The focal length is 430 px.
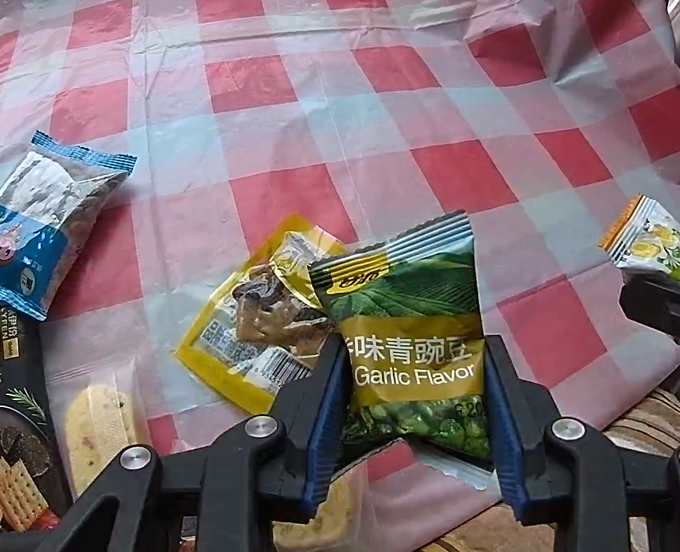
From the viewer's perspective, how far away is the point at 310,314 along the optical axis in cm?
18.4

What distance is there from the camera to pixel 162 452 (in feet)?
0.528

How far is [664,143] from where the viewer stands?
0.283 m

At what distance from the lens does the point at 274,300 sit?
18.7cm

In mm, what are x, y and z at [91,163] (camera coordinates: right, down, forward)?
(-138, -56, 203)

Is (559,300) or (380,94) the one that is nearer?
(559,300)

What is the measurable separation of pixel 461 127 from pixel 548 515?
26.7 cm

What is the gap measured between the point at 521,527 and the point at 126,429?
16.0 centimetres

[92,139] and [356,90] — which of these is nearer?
[92,139]

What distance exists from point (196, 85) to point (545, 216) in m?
0.247

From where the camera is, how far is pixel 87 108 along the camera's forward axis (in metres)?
0.233

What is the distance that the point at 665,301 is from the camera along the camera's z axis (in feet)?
0.429

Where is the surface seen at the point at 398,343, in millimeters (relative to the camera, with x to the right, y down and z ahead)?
(14, 16, 103)

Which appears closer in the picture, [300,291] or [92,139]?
[300,291]

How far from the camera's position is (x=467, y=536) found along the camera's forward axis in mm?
150

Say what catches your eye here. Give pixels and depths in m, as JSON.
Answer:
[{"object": "green garlic-flavor pea packet", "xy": [413, 347], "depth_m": 0.102}, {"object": "yellow pouch", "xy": [259, 312], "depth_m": 0.186}]

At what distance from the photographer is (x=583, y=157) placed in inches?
11.49

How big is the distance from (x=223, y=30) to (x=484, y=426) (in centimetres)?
31.9
